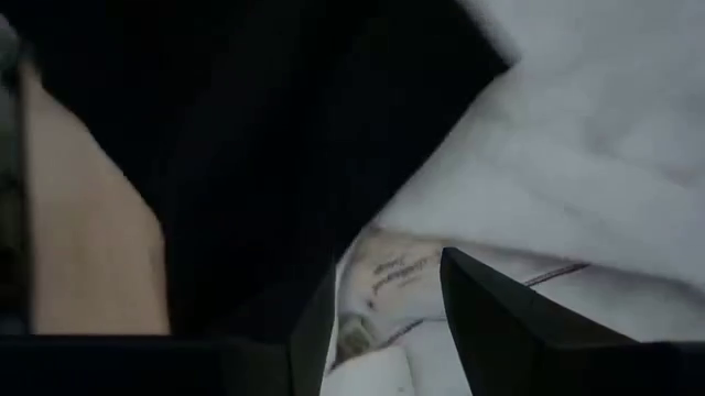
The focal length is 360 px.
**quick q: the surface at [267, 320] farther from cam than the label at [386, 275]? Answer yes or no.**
no

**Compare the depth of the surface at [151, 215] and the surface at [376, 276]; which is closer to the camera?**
the surface at [376, 276]

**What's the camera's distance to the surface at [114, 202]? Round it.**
13 in

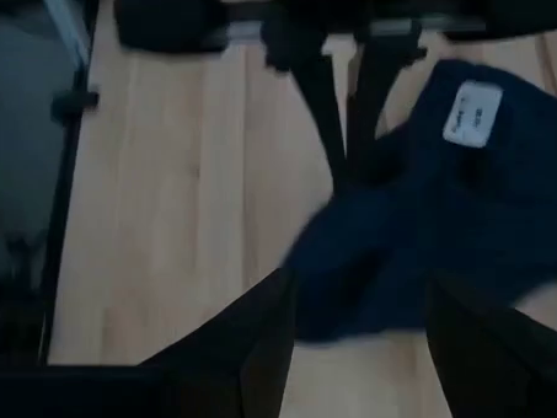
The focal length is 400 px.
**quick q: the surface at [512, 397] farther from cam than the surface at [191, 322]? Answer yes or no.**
no

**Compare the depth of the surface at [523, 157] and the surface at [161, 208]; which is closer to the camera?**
the surface at [523, 157]

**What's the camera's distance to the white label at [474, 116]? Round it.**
12 in

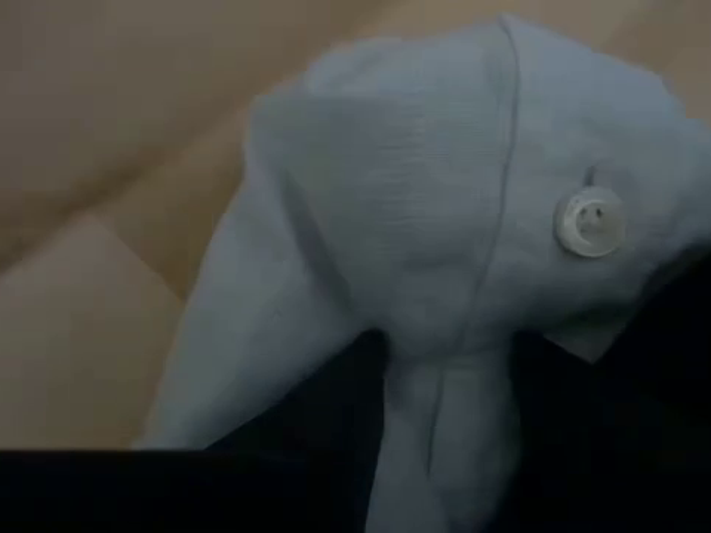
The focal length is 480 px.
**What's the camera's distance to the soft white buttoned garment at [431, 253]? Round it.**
4 in

